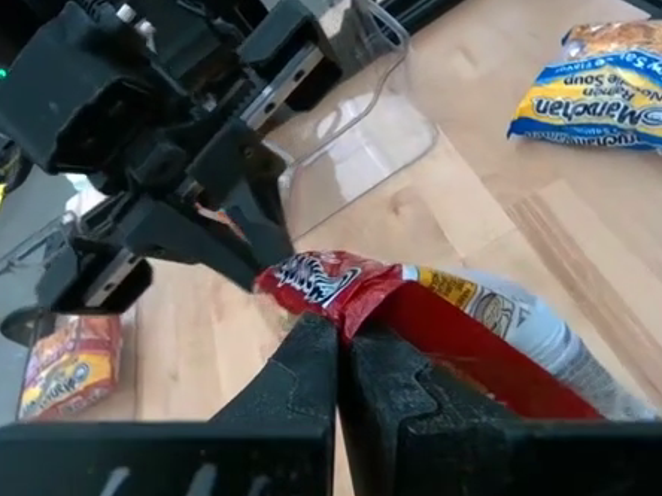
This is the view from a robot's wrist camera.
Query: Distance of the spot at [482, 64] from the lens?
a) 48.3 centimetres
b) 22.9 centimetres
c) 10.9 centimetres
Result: a
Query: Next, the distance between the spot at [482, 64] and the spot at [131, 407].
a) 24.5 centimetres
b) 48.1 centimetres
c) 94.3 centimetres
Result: b
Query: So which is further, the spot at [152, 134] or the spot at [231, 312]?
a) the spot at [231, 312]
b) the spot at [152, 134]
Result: a
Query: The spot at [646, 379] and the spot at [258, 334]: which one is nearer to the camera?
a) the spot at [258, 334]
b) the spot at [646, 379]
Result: b
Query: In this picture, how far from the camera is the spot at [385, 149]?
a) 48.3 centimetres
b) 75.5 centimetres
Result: a
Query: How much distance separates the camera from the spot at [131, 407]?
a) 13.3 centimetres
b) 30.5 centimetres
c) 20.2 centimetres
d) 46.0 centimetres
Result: d
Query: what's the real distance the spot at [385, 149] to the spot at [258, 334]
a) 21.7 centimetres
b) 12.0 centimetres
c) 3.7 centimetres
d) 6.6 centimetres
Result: a
